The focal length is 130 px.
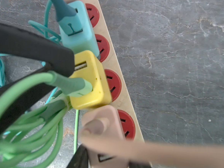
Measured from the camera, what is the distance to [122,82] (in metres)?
0.145

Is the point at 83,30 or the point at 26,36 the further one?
the point at 83,30

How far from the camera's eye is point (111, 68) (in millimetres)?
149

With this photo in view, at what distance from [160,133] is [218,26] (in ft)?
0.522

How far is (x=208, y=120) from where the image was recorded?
0.526 ft

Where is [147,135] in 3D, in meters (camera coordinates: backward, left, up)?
(-0.161, -0.043, -0.058)

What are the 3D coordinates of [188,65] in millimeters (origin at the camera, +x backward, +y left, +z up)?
(-173, -101, 23)

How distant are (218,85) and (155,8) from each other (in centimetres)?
13.1

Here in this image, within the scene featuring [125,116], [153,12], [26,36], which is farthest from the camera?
[153,12]

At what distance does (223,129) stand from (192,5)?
0.161 m

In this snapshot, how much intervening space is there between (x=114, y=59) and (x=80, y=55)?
0.059 m

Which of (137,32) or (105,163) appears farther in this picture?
(137,32)

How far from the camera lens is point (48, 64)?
7.1 centimetres

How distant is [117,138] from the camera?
8.8 centimetres

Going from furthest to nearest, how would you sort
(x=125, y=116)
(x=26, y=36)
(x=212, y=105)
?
1. (x=212, y=105)
2. (x=125, y=116)
3. (x=26, y=36)

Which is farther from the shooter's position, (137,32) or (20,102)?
(137,32)

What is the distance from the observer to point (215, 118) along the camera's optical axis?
160mm

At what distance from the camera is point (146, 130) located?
0.163 m

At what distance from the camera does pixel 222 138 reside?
157 mm

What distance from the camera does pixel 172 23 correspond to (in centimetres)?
18.5

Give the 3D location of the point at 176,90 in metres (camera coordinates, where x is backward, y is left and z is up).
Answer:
(-0.168, -0.083, -0.008)

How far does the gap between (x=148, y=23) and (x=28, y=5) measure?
7.92 inches

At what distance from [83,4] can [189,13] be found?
0.162 m
